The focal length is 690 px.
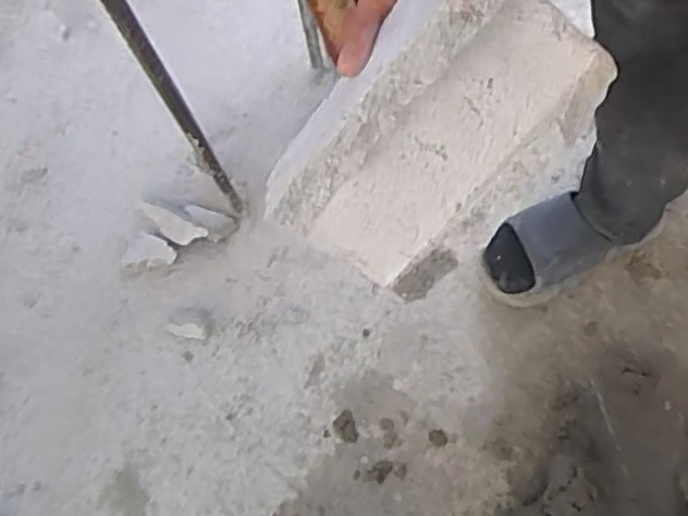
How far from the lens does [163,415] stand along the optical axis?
82.1 centimetres

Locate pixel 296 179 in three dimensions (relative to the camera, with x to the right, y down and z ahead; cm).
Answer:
(-2.7, -4.7, 41.6)

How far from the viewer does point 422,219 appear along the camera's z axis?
0.439 m

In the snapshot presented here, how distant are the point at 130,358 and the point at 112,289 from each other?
9.9 centimetres

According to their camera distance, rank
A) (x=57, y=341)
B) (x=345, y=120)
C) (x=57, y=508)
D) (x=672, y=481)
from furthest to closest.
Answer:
1. (x=57, y=341)
2. (x=57, y=508)
3. (x=672, y=481)
4. (x=345, y=120)

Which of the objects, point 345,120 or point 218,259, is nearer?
point 345,120

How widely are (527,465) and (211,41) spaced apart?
741mm

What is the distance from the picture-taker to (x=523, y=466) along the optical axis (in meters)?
0.739

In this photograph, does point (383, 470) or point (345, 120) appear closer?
point (345, 120)

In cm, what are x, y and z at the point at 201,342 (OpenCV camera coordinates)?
(-17.1, 10.3, 85.6)

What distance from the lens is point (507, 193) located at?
16.50 inches

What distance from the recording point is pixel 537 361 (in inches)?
31.06

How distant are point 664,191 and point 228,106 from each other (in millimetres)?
590

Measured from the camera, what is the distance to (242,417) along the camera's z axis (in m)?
0.809

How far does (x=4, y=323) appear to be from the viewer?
89.4cm

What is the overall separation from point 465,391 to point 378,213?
1.348ft

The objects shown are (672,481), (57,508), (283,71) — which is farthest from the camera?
(283,71)

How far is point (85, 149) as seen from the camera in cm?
101.5

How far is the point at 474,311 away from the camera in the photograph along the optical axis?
2.693ft

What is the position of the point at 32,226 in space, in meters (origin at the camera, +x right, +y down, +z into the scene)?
(-0.412, -0.041, 0.956)

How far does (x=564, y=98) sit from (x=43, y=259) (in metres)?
0.750

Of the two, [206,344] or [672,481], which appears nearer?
[672,481]

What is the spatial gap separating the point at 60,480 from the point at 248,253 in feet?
1.104
